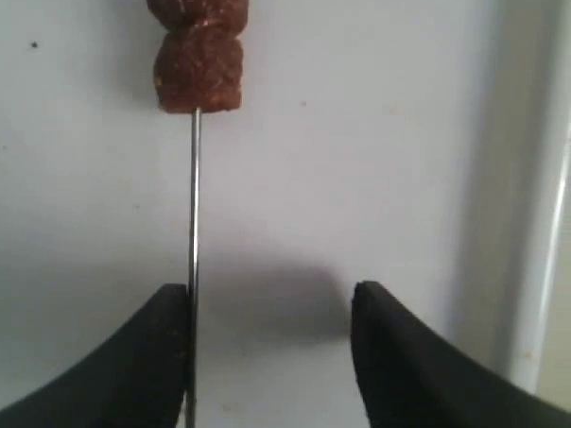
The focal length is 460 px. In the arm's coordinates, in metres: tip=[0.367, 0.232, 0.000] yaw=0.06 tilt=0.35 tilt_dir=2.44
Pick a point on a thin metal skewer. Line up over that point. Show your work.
Thin metal skewer: at (191, 343)
Spot straight below the gripper: (283, 301)
Offset right in the image ≈ -0.020 m
Offset up in the image ≈ -0.006 m
Image right, in the arm's axes = (cos(yaw), sin(yaw)) = (cos(0.06), sin(0.06)) = (0.998, 0.060)
Image up, in the arm's axes = (-sin(yaw), cos(yaw)) = (-0.060, 0.998)
Move = offset right * image right + offset up * image up = -0.020 * (0.998, 0.060) + (-0.006) * (-0.060, 0.998) = (-0.020, -0.007) m
New position = tip + move = (0.367, 0.232) + (-0.020, -0.007) = (0.347, 0.225) m
Length of the move = sqrt((-0.020)^2 + (-0.007)^2) = 0.021 m
Lined up already (within 0.02 m)? 0.021 >= 0.02, so no
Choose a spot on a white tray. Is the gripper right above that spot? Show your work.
White tray: at (391, 153)
Spot straight below the gripper: (283, 301)
Offset right in the image ≈ 0.027 m
Offset up in the image ≈ 0.043 m
Image right, in the arm's axes = (cos(yaw), sin(yaw)) = (cos(0.06), sin(0.06)) = (0.998, 0.060)
Image up, in the arm's axes = (-sin(yaw), cos(yaw)) = (-0.060, 0.998)
Move = offset right * image right + offset up * image up = 0.027 * (0.998, 0.060) + 0.043 * (-0.060, 0.998) = (0.024, 0.045) m
New position = tip + move = (0.367, 0.232) + (0.024, 0.045) = (0.391, 0.277) m
Length of the move = sqrt(0.024^2 + 0.045^2) = 0.051 m
Lined up (within 0.02 m)? 0.051 >= 0.02, so no
